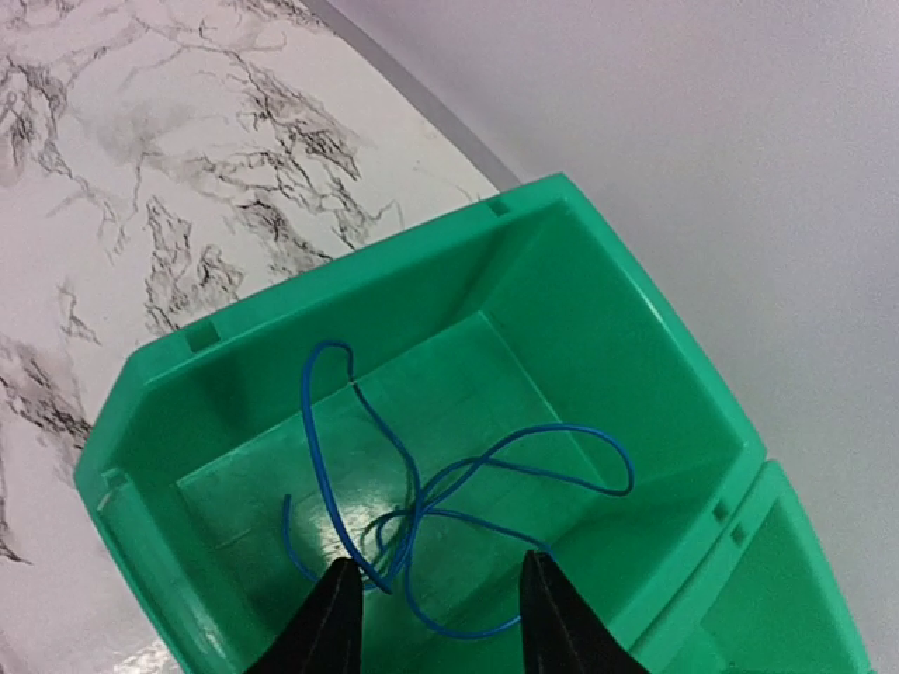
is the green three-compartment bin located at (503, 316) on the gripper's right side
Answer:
yes
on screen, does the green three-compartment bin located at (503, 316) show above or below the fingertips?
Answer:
above
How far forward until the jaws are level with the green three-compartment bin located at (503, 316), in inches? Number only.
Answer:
4.7
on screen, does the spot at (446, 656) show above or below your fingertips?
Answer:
below
